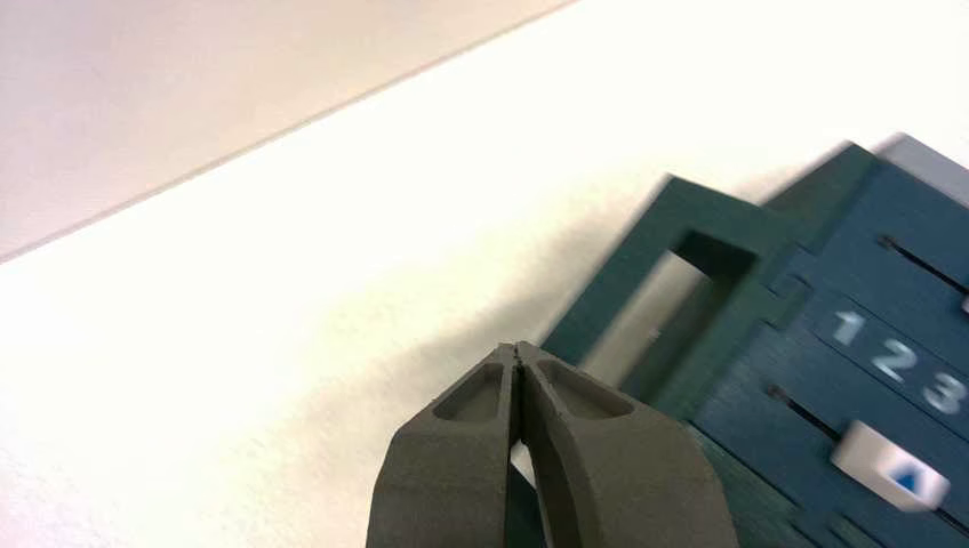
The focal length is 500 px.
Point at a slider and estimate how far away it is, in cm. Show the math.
Position in the image: (890, 466)
Edge pixels: (876, 493), (905, 450)
Apparent size = √((905 − 876)² + (493 − 450)²) = 52 px
Actual size ≈ 1.5 cm
Distance = focal length × actual size / apparent size = 500 × 1.5 / 52 = 14.4 cm
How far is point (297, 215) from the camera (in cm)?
26.9
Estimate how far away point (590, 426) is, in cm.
8.5
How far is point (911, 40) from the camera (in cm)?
24.9
